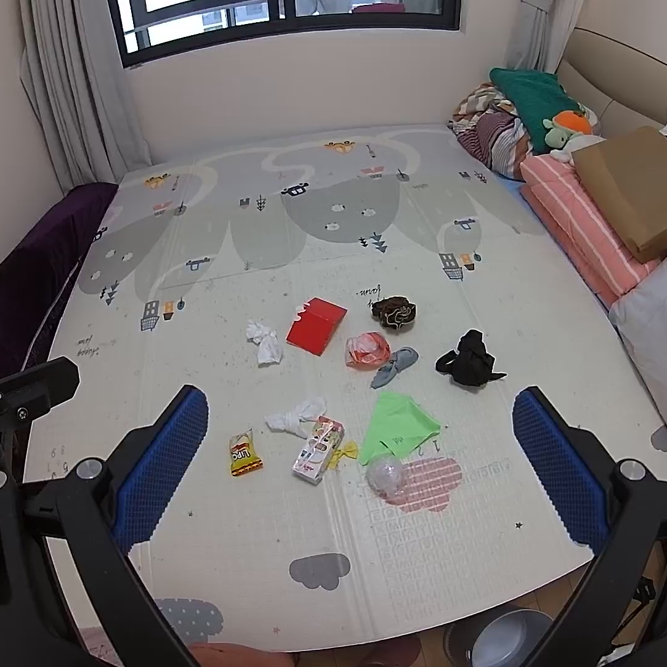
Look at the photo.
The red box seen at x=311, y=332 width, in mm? Probably around 89 mm.
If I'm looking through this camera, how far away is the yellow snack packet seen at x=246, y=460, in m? I'd estimate 0.650 m.
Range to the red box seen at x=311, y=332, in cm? Its depth is about 83.9 cm.
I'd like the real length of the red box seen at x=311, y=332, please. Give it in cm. 12.5 cm, roughly.
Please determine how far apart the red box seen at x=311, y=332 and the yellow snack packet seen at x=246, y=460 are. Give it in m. Roughly 0.318 m.
